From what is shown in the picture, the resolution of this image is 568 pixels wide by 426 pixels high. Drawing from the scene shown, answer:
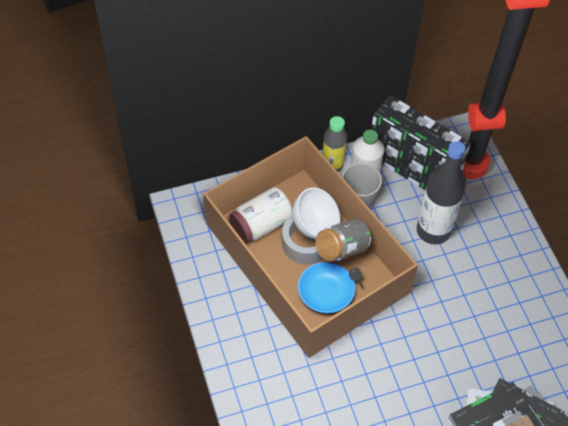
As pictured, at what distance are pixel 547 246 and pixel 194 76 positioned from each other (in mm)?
937

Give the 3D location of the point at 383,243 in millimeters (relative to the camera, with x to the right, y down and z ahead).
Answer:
(203, 62, 2036)

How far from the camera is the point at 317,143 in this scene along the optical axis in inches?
112.30

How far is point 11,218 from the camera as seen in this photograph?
2895 millimetres

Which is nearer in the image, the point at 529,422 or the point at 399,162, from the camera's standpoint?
the point at 529,422

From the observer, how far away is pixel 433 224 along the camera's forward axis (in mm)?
2054

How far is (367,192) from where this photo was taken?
2.17m

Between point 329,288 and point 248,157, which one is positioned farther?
point 248,157

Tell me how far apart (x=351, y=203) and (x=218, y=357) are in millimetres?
423

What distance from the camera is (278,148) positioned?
281.0 centimetres

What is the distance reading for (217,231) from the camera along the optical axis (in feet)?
6.83

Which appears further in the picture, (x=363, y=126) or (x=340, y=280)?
(x=363, y=126)

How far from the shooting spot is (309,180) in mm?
2196

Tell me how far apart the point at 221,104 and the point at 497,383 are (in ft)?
3.49

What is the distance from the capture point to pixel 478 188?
2197 mm

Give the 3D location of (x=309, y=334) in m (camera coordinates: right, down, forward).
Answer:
(0.048, 0.232, 1.888)

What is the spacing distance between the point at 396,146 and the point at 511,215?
0.965ft
